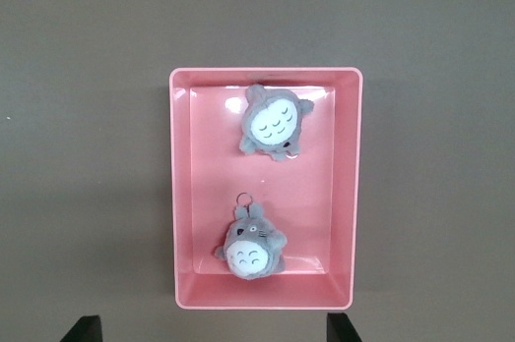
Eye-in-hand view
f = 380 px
Tell me the sideways offset of the pink bin at x=306, y=193 relative to the end effector.

Right: 119 millimeters.

What is the depth gap between the gripper fingertips and the pink bin at x=306, y=193, along the approach direction only?

Approximately 432 millimeters.

Before grasping the small grey plush toy at x=273, y=116, what lateral and vertical alignment move is needed?

Right: 59 millimeters, up: 107 millimeters.

Compute the distance along the gripper's forward axis from the finger tips to the small grey plush toy at x=273, y=116.

Approximately 357 millimeters.

